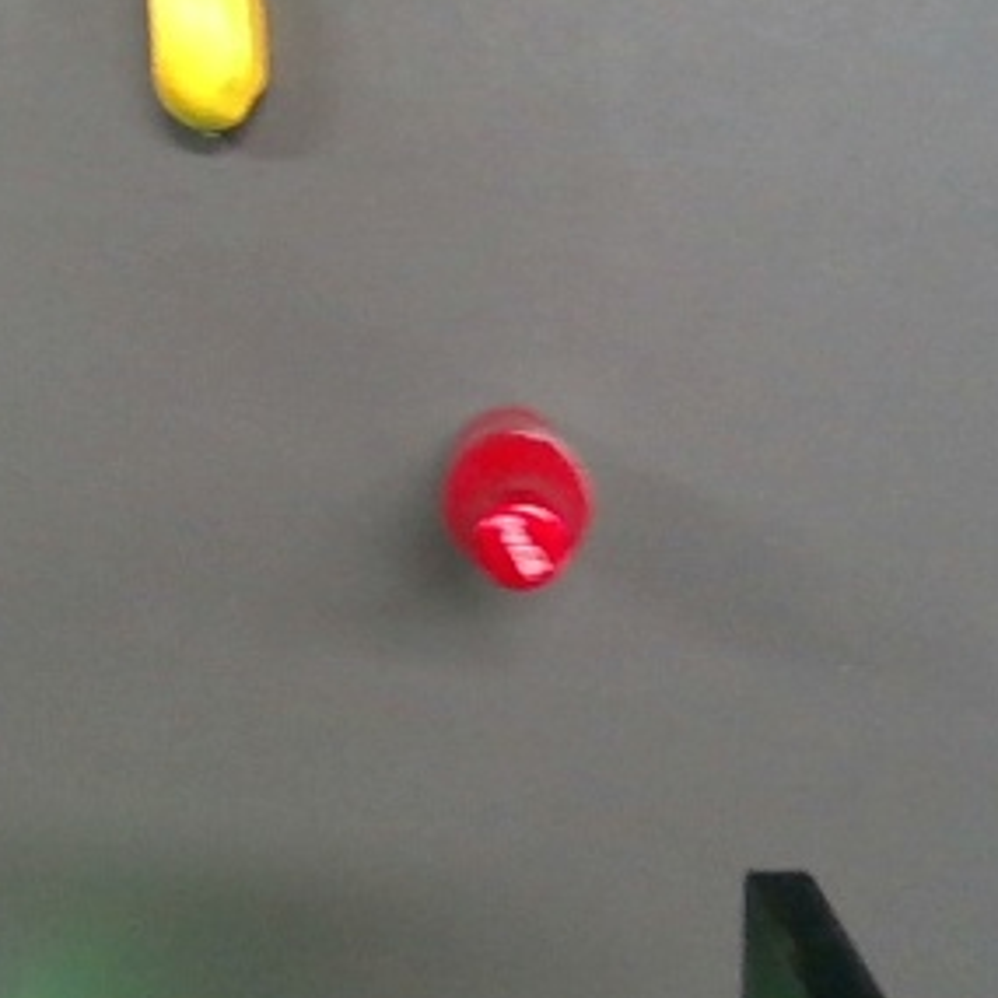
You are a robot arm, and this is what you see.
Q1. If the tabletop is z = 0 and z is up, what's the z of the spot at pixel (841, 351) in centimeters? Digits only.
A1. 0.0

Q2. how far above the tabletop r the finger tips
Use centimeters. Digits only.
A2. 42.6

